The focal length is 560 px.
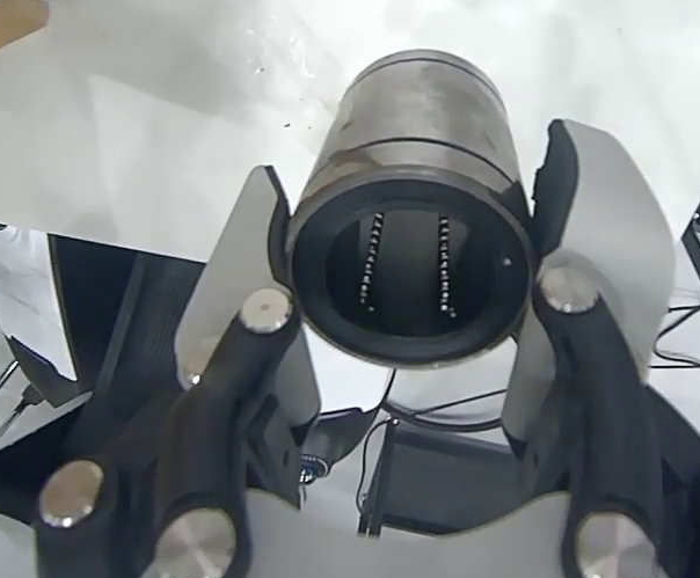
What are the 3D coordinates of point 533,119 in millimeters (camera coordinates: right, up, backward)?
(91, 84, -261)

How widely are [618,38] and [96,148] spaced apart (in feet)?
0.953

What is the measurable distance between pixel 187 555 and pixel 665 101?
0.268 meters

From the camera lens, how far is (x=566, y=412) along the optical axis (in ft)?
0.257

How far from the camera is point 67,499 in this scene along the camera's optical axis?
0.260ft

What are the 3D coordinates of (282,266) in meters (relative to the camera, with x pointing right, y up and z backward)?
(-0.013, 0.004, -0.107)

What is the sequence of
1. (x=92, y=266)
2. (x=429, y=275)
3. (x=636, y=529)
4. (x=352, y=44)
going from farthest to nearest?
(x=92, y=266) → (x=352, y=44) → (x=429, y=275) → (x=636, y=529)

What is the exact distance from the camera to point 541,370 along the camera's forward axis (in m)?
0.087

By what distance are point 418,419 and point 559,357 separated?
1.380m

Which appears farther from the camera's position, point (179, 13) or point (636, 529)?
point (179, 13)

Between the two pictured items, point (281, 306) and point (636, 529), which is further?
point (281, 306)

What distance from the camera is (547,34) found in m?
0.228

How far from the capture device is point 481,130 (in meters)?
0.108

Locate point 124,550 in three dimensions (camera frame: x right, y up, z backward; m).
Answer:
(-0.027, -0.031, -0.078)

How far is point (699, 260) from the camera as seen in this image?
0.796m

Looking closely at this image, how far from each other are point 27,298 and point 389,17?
2.450 ft

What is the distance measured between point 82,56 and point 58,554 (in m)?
0.281

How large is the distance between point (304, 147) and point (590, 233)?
9.16 inches

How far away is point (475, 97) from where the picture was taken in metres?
0.118

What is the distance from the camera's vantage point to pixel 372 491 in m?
1.471

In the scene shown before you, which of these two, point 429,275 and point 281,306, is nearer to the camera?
point 281,306

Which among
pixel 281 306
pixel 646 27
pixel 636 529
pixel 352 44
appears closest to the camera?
pixel 636 529

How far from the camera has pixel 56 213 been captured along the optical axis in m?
0.372
